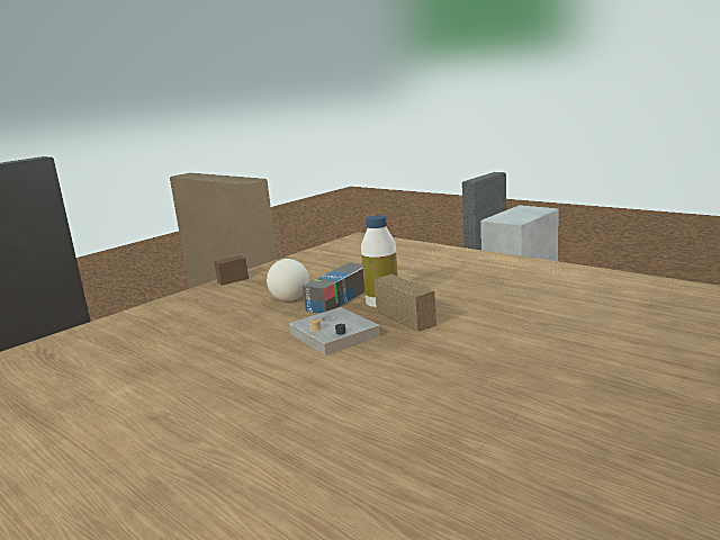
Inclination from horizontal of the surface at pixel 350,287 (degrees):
90 deg
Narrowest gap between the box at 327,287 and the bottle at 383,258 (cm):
2.3 cm
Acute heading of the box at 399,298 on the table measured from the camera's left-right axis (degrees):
59 deg
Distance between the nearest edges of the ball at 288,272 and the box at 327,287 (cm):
2.3 cm
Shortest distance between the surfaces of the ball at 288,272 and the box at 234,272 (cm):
12.4 cm
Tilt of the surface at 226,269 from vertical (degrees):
1 deg
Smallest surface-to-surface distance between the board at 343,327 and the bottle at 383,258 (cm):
5.6 cm
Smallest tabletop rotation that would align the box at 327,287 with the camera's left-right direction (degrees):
57 deg
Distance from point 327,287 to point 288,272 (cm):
7.7 cm
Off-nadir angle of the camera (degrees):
73 deg
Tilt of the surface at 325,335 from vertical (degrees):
89 deg
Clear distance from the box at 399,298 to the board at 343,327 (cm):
4.5 cm
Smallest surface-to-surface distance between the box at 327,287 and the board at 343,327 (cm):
2.5 cm
